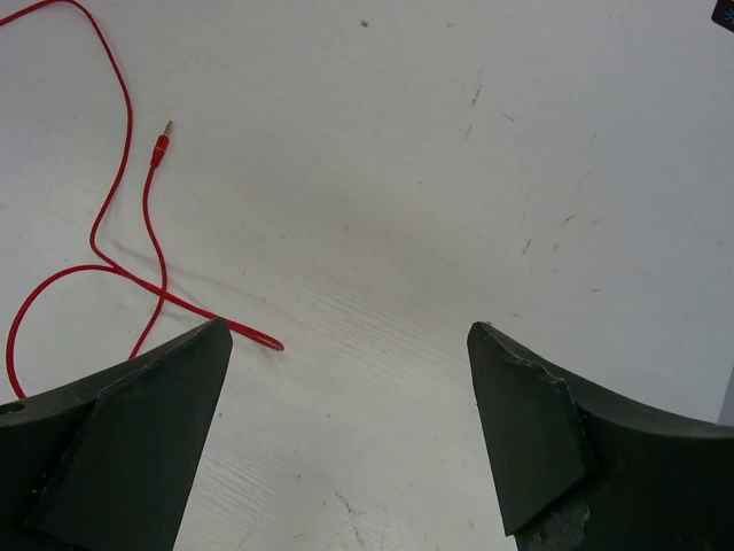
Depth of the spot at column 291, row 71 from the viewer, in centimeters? 36.1cm
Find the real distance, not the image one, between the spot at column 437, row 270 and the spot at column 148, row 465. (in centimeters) 27.0cm
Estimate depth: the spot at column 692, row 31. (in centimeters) 41.3cm
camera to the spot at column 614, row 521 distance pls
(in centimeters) 6.9cm
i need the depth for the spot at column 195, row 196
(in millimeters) 332mm
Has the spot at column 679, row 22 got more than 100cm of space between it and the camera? no
